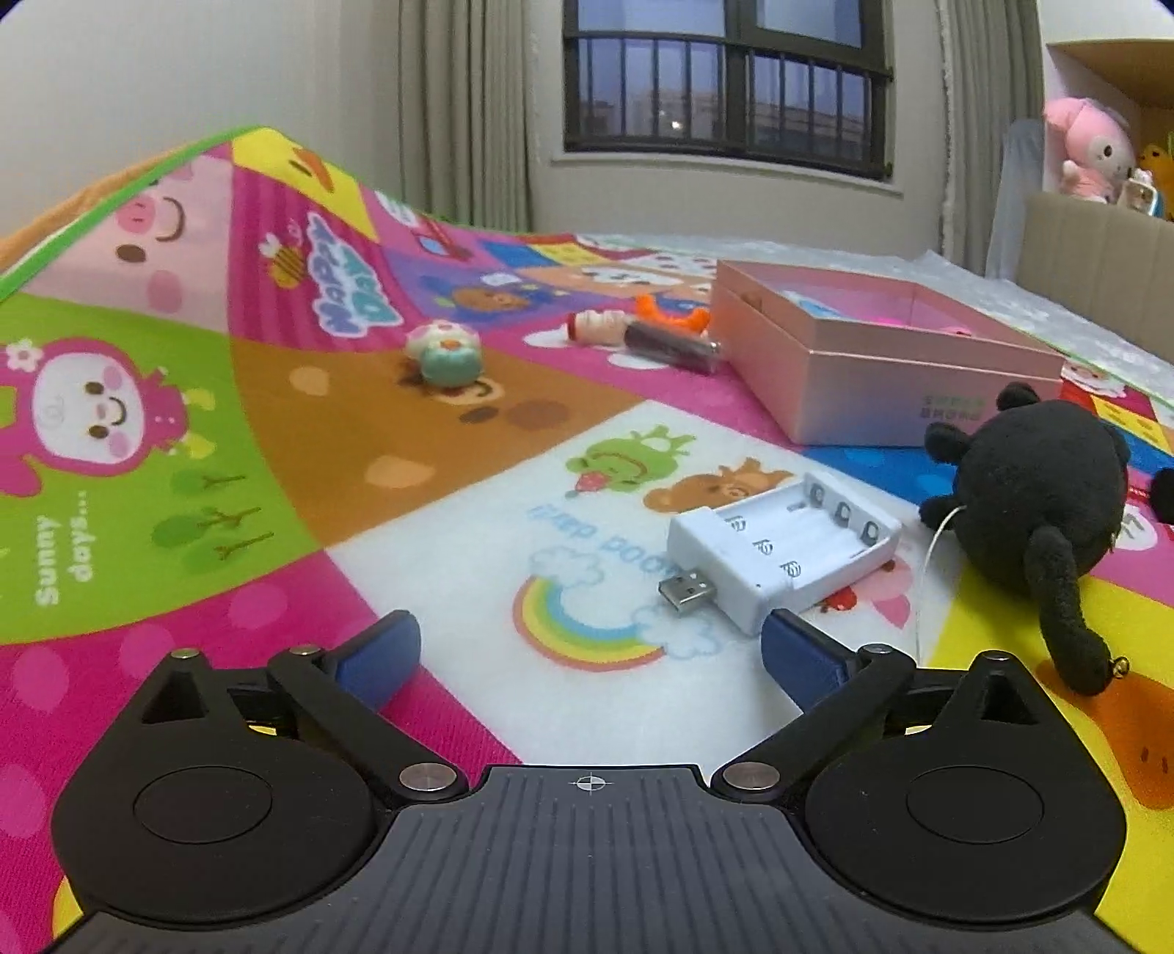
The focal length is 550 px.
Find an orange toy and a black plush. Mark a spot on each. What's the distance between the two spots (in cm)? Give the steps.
Orange toy: at (650, 312), depth ~ 39.1 cm
Black plush: at (1041, 481), depth ~ 13.3 cm
Gap across the image ~ 16.2 cm
Depth gap = 39.1 - 13.3 = 25.8 cm
Total distance = sqrt(gap across the image**2 + depth gap**2) = sqrt(16.2**2 + 25.8**2) = 30.5 cm
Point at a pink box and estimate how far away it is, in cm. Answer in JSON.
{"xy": [845, 356], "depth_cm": 23.7}
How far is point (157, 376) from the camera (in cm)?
21.0
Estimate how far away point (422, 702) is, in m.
0.134
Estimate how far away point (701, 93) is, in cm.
172.7
